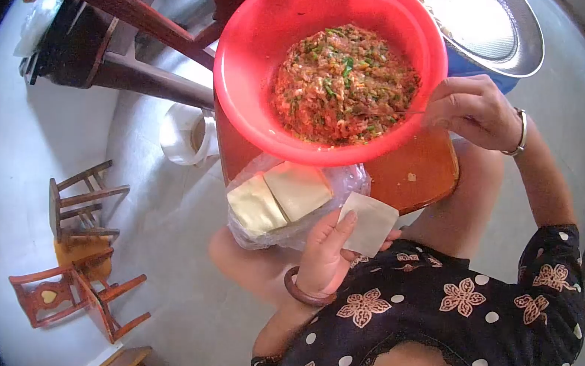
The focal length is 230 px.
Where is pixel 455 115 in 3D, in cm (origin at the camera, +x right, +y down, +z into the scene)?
(14.7, -6.4, 16.3)

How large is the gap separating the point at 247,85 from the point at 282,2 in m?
0.162

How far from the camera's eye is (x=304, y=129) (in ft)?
1.127

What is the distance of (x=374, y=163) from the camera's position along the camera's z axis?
361mm

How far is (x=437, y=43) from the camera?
21.7 centimetres

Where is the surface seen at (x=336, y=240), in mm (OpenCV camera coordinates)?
(49, 64, 249)

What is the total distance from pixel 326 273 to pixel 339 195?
12.4 cm

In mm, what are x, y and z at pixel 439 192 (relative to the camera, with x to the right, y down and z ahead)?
(252, 15, 335)

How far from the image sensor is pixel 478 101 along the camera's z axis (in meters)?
0.142

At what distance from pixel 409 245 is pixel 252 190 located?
13.21 inches

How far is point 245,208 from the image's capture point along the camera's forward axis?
0.325m

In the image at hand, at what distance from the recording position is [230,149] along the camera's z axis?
423 mm

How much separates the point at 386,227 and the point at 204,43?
0.451 metres

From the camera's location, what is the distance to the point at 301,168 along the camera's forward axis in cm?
30.4

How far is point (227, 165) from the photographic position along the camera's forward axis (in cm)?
43.0

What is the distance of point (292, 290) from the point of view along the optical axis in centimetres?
27.0
